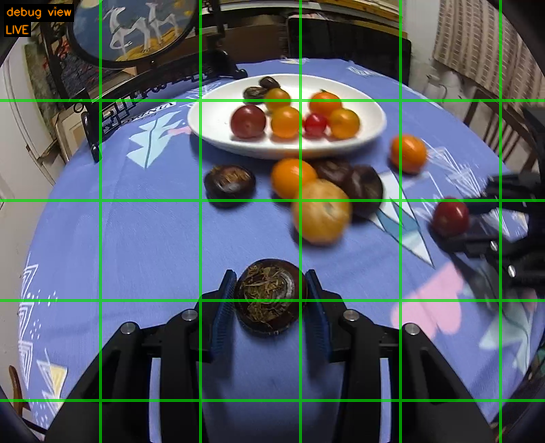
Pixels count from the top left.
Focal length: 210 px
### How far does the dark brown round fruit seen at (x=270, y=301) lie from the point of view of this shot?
9.6 centimeters, roughly.

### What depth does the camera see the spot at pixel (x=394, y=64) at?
It's about 107.2 centimeters away.

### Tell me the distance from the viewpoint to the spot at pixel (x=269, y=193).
Approximately 18.0 centimeters.

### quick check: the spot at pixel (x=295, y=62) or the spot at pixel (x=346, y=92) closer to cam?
It looks like the spot at pixel (x=346, y=92) is nearer.

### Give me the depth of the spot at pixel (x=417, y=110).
I'd estimate 29.8 centimeters.

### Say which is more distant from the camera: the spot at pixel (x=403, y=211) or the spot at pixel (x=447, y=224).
The spot at pixel (x=403, y=211) is further away.

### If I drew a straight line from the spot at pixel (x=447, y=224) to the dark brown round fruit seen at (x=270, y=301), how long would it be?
About 14.9 centimeters, straight-line.

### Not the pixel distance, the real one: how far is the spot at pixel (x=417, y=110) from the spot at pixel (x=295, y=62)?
Straight line: 41.6 centimeters.

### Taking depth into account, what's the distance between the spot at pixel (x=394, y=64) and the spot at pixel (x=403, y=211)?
roughly 178.7 centimeters

